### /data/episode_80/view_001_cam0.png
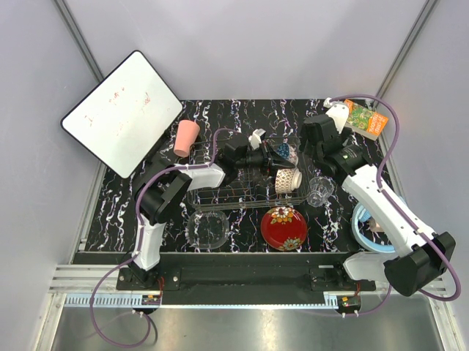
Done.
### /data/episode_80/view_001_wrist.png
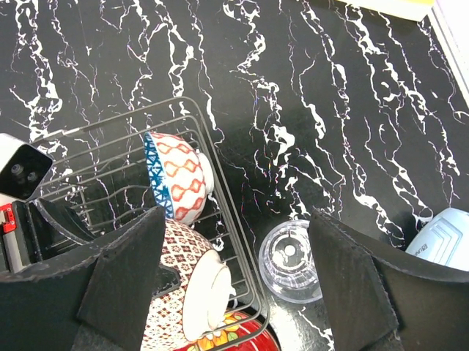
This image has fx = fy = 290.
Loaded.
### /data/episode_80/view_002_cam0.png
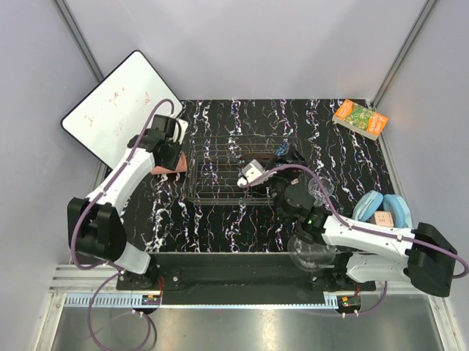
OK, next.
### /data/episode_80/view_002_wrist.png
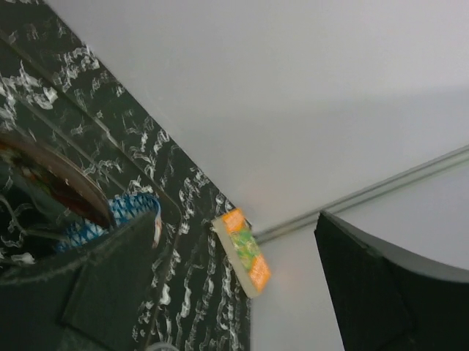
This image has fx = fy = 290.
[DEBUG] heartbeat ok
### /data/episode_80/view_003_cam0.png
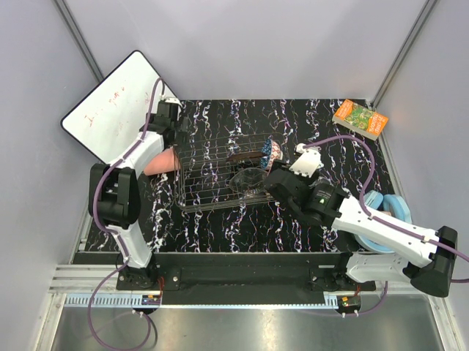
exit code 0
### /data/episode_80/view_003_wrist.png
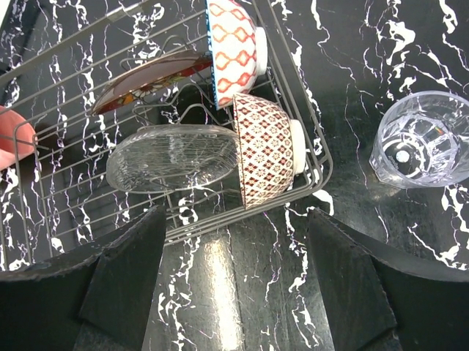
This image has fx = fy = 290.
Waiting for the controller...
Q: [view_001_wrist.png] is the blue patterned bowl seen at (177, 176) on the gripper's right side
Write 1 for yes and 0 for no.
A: 0
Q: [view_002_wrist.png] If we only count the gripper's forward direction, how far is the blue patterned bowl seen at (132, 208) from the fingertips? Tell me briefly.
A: 0.104 meters.
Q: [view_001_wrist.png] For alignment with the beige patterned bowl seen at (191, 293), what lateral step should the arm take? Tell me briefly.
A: I'd say 0.034 meters to the left.
